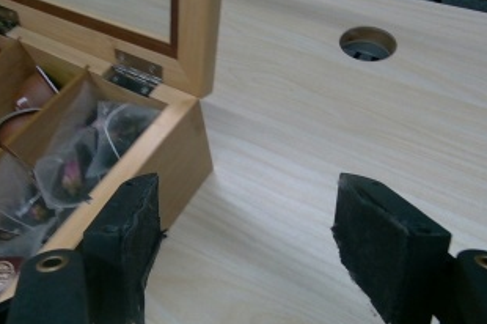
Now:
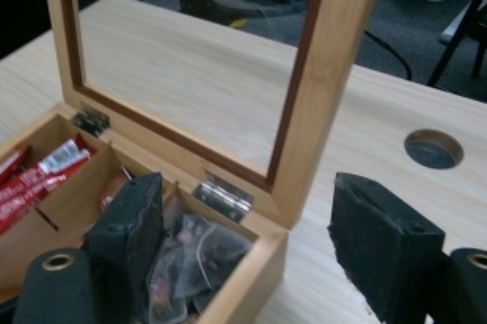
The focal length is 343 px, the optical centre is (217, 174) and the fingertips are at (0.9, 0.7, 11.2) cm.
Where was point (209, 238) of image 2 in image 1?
[119, 114]
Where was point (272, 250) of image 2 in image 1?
[182, 115]
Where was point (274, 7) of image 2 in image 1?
out of view
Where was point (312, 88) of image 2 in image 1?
out of view
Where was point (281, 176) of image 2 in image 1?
[183, 37]
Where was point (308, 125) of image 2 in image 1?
out of view
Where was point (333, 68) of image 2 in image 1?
out of view
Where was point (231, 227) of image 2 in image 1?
[142, 102]
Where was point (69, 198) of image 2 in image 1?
out of view
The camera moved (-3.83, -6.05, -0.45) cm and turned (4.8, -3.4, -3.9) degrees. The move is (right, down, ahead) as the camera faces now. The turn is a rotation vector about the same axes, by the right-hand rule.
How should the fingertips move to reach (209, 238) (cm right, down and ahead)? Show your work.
In image 1: (119, 114)
Lens distortion: small
Corrected for the turn = (119, 114) rotated by (-4.8, 3.4, 3.9) degrees = (145, 138)
Disparity in y = 138 - 238 = -100 px
Pixels from centre = 138 - 174 = -36 px
Depth = (focal length * move down - pixels from centre * move ahead) / disparity = (343 * (-6.05) - (-36) * (-0.45)) / (-100) = (-2075.15 - 16.2) / (-100) = -2091.35 / (-100) = 20.9 cm
Right of the camera = (x - centre x) * depth / focal length = (209 - 217) * 20.9 / 343 = -0.5 cm
Down from the camera = (y - centre y) * depth / focal length = (238 - 174) * 20.9 / 343 = 3.9 cm
Offset = (right, down, depth) - fingertips = (-0.5, 3.9, 20.9) - (0.9, 0.7, 11.2) = (-1.4, 3.2, 9.7) cm
Between the fingers? no
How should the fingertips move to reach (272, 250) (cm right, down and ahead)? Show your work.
In image 1: (182, 115)
Lens distortion: small
Corrected for the turn = (182, 115) rotated by (-4.8, 3.4, 3.9) degrees = (206, 143)
Disparity in y = 143 - 250 = -107 px
Pixels from centre = 143 - 174 = -31 px
Depth = (focal length * move down - pixels from centre * move ahead) / disparity = (343 * (-6.05) - (-31) * (-0.45)) / (-107) = (-2075.15 - 13.95) / (-107) = -2089.1 / (-107) = 19.5 cm
Right of the camera = (x - centre x) * depth / focal length = (272 - 217) * 19.5 / 343 = 3.1 cm
Down from the camera = (y - centre y) * depth / focal length = (250 - 174) * 19.5 / 343 = 4.3 cm
Offset = (right, down, depth) - fingertips = (3.1, 4.3, 19.5) - (0.9, 0.7, 11.2) = (2.2, 3.6, 8.3) cm
Between the fingers? no
